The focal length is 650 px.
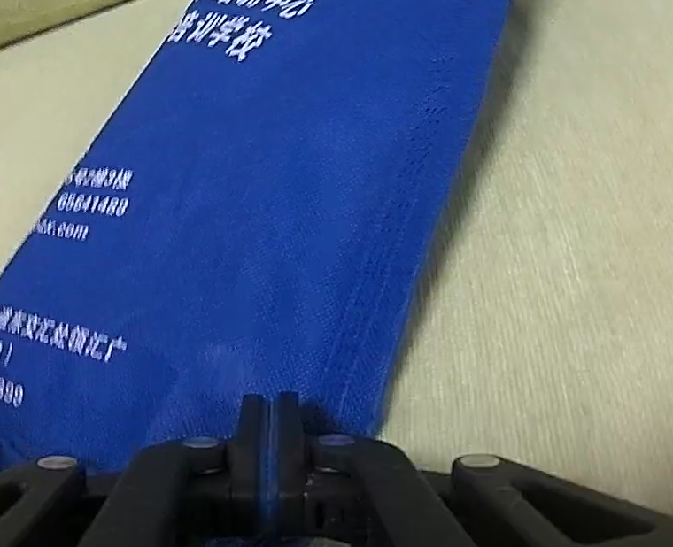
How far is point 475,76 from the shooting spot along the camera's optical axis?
0.724ft

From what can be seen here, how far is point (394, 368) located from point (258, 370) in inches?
1.49

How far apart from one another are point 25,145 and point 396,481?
1.175 ft

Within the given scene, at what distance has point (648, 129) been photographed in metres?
0.218

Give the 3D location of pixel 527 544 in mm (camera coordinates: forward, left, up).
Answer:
(65, -21, -29)

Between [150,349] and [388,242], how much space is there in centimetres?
7.8

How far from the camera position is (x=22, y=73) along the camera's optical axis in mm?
464

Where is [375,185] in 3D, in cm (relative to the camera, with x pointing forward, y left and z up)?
(20.7, -1.2, 2.7)

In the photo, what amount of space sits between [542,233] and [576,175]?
0.029 m

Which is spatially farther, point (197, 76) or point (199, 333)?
point (197, 76)

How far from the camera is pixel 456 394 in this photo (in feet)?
0.567

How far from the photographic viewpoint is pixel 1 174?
34.9 cm

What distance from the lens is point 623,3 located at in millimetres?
276

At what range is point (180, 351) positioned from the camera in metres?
0.192

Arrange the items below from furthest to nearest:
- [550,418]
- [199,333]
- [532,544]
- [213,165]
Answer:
[213,165] → [199,333] → [550,418] → [532,544]

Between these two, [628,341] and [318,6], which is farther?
[318,6]

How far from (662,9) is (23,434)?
1.030 feet

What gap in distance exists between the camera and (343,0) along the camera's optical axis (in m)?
0.265

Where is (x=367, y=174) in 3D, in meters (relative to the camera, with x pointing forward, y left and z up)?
(0.210, -0.010, 0.031)

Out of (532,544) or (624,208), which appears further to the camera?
(624,208)

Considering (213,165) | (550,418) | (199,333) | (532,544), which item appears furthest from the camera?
(213,165)

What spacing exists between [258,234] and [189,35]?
14.2 cm

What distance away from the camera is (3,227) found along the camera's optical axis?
1.007 ft
